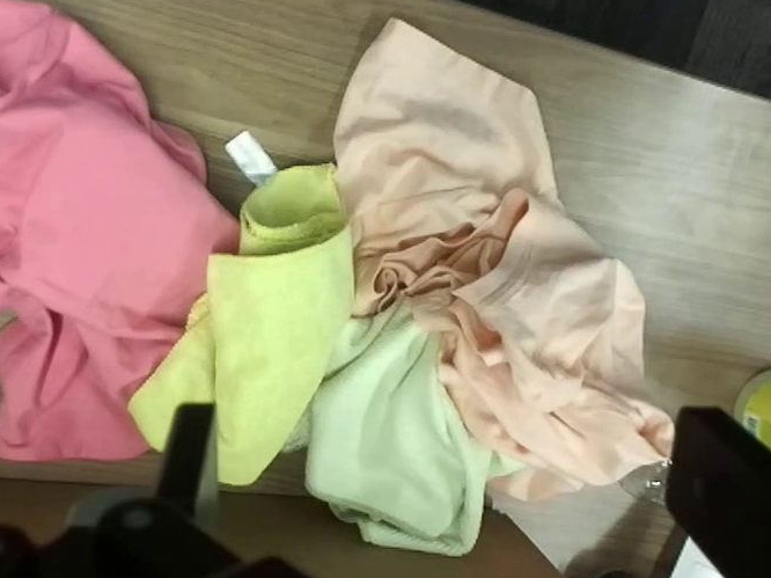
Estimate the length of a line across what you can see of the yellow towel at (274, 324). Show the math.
Actual size ~ 8.7 cm
Endpoints: (206, 286), (330, 356)
Size in pixels = sqrt((330 - 206)**2 + (356 - 286)**2) = 142 px
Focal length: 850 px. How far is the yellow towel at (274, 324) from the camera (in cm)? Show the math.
Depth = focal length * actual size / size in pixels = 850 * 8.7 / 142 = 52.1 cm
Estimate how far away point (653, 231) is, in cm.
61.6
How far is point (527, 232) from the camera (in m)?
0.553
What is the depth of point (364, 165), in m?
0.548
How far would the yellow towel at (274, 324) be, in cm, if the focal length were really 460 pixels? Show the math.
Depth = focal length * actual size / size in pixels = 460 * 8.7 / 142 = 28.2 cm
